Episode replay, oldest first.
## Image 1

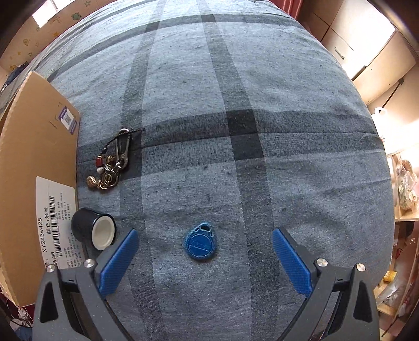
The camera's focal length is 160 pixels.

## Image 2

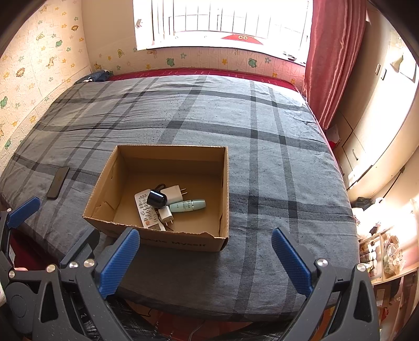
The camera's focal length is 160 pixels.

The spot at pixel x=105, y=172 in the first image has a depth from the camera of 0.145 m.
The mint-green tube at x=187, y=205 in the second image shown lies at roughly 0.379 m from the camera.
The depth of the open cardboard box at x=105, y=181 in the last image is 0.339 m.
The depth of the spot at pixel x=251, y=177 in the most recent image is 0.460 m.
